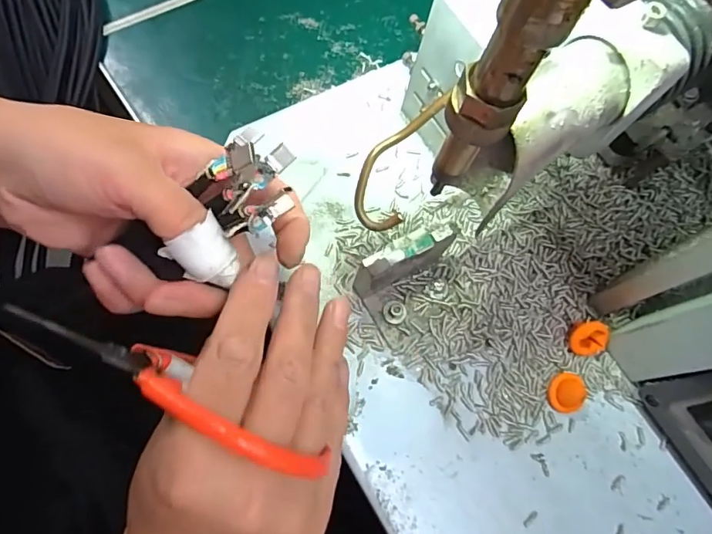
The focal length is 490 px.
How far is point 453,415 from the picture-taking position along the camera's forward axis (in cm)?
24.3

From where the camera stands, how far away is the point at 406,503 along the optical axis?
0.227 meters

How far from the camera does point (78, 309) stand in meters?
0.321

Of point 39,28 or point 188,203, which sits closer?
point 188,203

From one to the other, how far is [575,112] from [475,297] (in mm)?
124

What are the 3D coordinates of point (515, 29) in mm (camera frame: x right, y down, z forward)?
(35, -52, 107)

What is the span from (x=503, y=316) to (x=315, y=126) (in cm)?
15.4

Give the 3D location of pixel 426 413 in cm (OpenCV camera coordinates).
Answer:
(3.5, 7.3, 24.2)

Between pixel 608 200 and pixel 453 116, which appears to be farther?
pixel 608 200

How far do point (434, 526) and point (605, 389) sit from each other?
0.116 meters

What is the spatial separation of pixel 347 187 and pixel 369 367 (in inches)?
4.06

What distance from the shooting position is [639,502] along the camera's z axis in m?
0.240

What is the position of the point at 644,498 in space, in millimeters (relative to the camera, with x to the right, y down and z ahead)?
(143, 115, 241)

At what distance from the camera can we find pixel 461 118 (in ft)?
0.448

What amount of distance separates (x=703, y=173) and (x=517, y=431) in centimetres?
21.1

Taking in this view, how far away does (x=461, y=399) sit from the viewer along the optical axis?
0.808 ft

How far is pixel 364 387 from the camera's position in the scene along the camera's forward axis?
0.243 m

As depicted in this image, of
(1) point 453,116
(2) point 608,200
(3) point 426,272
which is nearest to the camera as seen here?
(1) point 453,116

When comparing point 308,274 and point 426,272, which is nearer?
point 308,274

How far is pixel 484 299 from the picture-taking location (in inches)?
10.38

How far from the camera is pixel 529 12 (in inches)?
4.03

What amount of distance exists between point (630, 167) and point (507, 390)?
162 mm

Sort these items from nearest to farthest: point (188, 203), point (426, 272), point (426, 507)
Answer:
1. point (188, 203)
2. point (426, 507)
3. point (426, 272)
